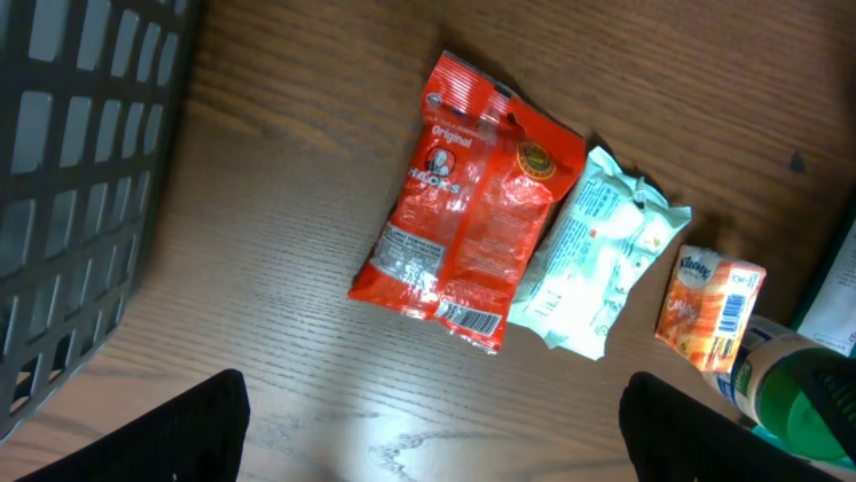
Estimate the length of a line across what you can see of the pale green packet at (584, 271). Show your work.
Physical span ≈ 12.7 cm
Opposite edges: (542, 337), (643, 181)
Apparent span = √((643 − 542)² + (337 − 181)²) = 186 px
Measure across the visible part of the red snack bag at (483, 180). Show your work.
Physical span ≈ 15.1 cm
Opposite edges: (430, 318), (517, 95)
Apparent span = √((517 − 430)² + (318 − 95)²) = 239 px
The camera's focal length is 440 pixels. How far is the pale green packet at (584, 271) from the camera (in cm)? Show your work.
Distance = focal length × physical span ÷ apparent span = 440 × 12.7 ÷ 186 = 30.0 cm
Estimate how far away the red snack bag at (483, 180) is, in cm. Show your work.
Distance = focal length × physical span ÷ apparent span = 440 × 15.1 ÷ 239 = 27.8 cm
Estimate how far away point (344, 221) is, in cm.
29.6
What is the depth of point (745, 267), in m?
0.268
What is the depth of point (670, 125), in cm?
29.7
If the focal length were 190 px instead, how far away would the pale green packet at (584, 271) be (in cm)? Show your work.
Distance = focal length × physical span ÷ apparent span = 190 × 12.7 ÷ 186 = 13.0 cm
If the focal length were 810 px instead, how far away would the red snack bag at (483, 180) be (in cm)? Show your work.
Distance = focal length × physical span ÷ apparent span = 810 × 15.1 ÷ 239 = 51.2 cm
